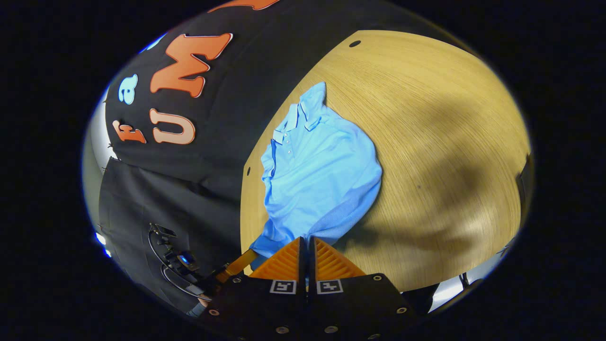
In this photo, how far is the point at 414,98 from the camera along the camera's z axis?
0.479 ft

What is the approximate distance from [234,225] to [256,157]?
0.740 metres

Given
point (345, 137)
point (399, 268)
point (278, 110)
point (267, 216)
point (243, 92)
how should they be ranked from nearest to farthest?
point (399, 268) → point (345, 137) → point (267, 216) → point (243, 92) → point (278, 110)

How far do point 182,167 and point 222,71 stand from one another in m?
0.699

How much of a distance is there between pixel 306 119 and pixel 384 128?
225 millimetres

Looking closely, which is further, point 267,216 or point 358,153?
point 267,216

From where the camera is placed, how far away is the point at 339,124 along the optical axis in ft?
0.826

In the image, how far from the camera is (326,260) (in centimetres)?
9.6

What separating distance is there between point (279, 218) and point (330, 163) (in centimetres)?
18.0

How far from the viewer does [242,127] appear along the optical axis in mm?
679

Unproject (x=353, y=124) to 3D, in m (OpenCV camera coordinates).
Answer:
(0.079, -0.090, 0.224)

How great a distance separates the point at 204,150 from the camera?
0.731m

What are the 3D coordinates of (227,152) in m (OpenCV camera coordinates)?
(-0.445, -0.145, 0.803)

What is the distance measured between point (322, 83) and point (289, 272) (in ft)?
1.465

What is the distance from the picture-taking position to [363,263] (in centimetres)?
15.4

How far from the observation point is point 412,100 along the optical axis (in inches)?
5.89

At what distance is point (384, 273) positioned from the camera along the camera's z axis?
4.91 inches

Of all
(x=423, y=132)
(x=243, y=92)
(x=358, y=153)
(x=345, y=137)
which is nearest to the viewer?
(x=423, y=132)

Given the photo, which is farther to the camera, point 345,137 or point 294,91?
point 294,91

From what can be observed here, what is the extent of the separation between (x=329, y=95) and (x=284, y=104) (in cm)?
33.1

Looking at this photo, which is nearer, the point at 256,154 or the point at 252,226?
the point at 252,226

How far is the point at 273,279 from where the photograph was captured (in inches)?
2.91

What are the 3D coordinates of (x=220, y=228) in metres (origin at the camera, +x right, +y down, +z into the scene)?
(-0.672, 0.500, 1.022)
